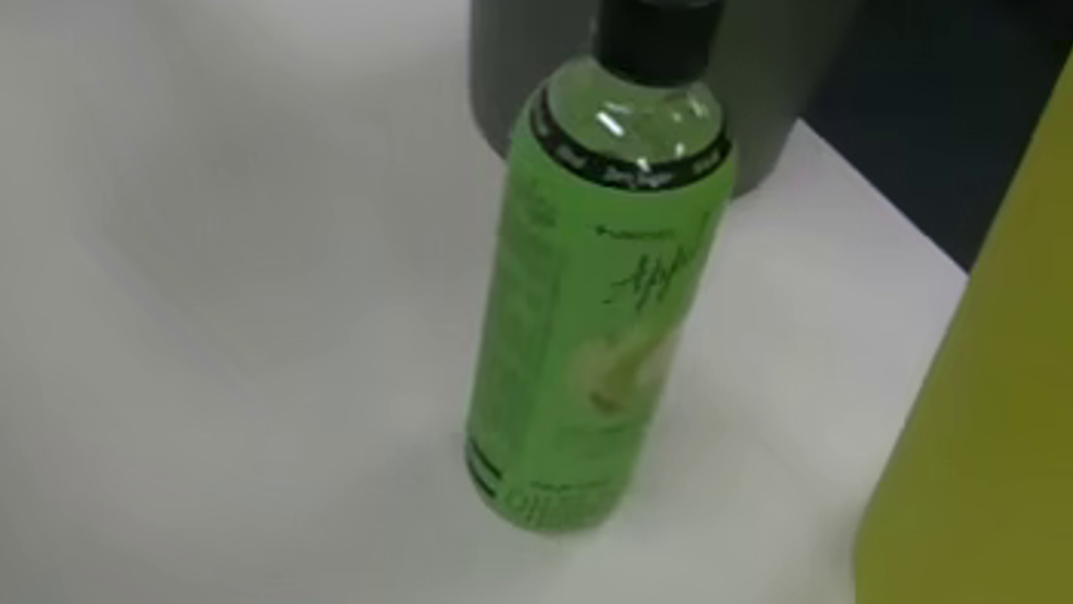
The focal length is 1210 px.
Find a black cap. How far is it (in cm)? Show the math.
Location: (651, 13)
Edges: (602, 5), (714, 24)
Size in pixels = √((714 − 602)² + (24 − 5)²) = 114 px
Real size ≈ 2.7 cm
Depth = focal length × real size ÷ size in pixels = 1210 × 2.7 ÷ 114 = 28.7 cm
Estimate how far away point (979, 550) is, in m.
0.350
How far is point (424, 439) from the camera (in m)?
0.463
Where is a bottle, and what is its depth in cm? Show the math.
Location: (614, 191)
Edges: (503, 204), (701, 270)
Size in pixels = √((701 − 503)² + (270 − 204)²) = 209 px
Real size ≈ 5.9 cm
Depth = focal length × real size ÷ size in pixels = 1210 × 5.9 ÷ 209 = 34.2 cm
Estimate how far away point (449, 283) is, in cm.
51.7
